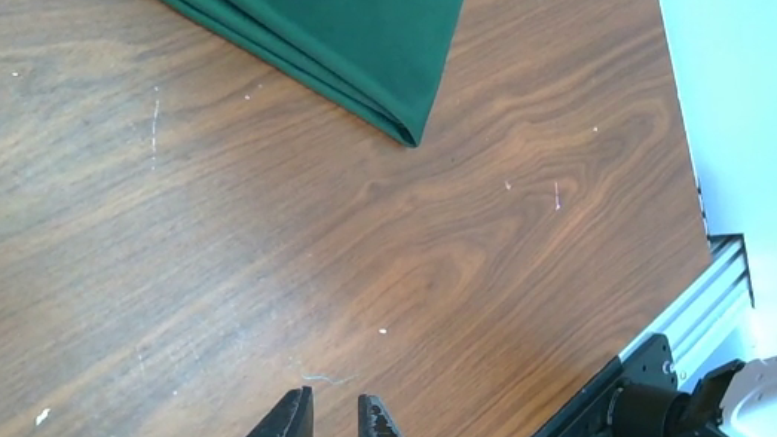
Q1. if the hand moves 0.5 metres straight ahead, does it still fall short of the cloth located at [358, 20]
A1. No.

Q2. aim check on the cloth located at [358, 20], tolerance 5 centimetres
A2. Yes.

